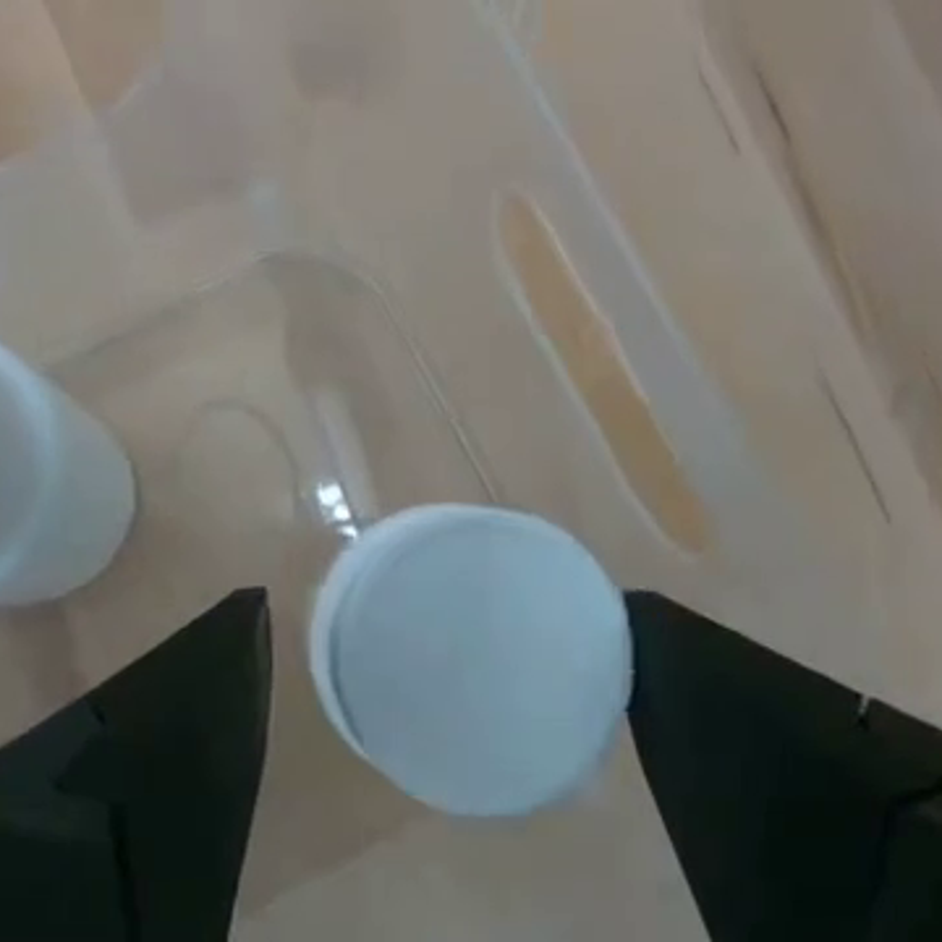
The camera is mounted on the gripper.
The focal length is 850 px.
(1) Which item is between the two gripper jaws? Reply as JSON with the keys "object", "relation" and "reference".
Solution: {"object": "round white object", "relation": "between", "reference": "two dark gripper jaws"}
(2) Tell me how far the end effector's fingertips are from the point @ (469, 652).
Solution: Roughly 1.4 centimeters
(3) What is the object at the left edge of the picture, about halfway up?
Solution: It is a smooth, white, rounded object that looks like a small cup or bottle, partly cut off by the edge of the frame.
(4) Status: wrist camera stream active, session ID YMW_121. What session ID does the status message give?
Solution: The session ID is YMW_121.
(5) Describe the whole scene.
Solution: Two dark gripper jaws reach in from the bottom corners, with a round white object between them. Another white rounded object is at the left, and a clear plastic container or tray sits on a pale wood-like surface. The picture is somewhat blurry.
